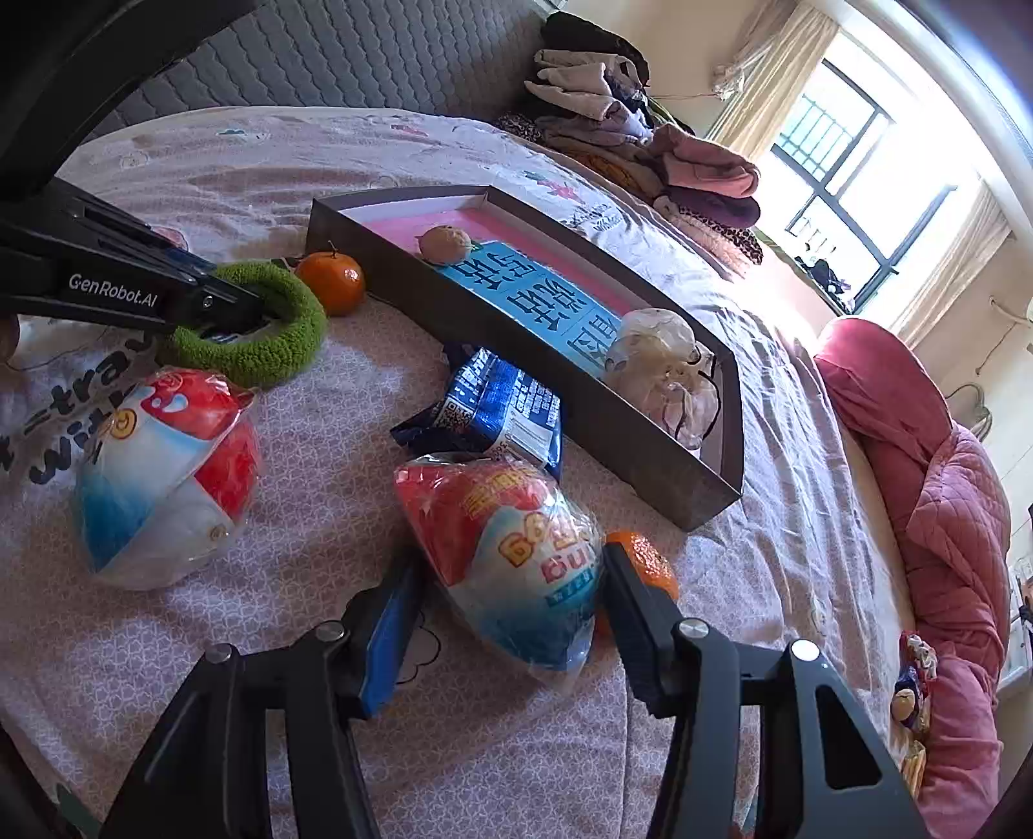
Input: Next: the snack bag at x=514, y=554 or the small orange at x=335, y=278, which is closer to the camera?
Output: The snack bag
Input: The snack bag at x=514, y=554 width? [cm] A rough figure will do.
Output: ~5 cm
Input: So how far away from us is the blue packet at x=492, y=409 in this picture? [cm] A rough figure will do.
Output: ~15 cm
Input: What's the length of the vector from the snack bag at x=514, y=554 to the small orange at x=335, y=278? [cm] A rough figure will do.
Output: ~16 cm
